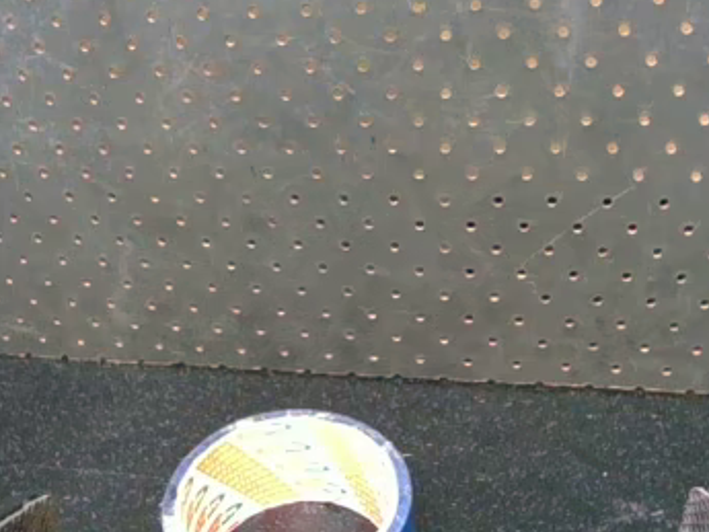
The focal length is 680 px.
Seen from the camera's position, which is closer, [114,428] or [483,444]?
[483,444]

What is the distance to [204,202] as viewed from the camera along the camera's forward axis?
0.360 meters

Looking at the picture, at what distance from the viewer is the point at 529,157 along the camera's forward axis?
0.318m

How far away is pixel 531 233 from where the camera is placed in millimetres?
331

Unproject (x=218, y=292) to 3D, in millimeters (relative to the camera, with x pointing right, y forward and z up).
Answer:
(-75, 378, -15)

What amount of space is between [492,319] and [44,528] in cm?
28.4

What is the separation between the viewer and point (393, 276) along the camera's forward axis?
13.93 inches

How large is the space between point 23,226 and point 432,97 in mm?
243

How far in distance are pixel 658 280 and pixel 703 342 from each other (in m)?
0.042

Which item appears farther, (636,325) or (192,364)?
(192,364)

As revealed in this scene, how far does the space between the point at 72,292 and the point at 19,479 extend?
0.373 feet

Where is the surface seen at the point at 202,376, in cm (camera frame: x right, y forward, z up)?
(-8.8, 39.2, -6.5)

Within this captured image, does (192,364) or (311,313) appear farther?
(192,364)

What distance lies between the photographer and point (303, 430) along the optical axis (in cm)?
27.6

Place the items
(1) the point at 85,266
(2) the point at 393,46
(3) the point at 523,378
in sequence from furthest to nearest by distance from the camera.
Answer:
(1) the point at 85,266, (3) the point at 523,378, (2) the point at 393,46

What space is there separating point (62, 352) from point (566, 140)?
0.317 meters

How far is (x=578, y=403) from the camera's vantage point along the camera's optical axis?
1.140ft

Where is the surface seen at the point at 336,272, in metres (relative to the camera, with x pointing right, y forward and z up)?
(-0.010, 0.359, -0.004)

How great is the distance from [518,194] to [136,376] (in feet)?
0.791

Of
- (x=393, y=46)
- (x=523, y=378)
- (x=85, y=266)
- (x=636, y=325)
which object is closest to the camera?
(x=393, y=46)

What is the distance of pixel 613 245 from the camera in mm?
325

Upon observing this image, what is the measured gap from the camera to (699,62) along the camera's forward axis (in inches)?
11.39

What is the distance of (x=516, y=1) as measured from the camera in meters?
0.295
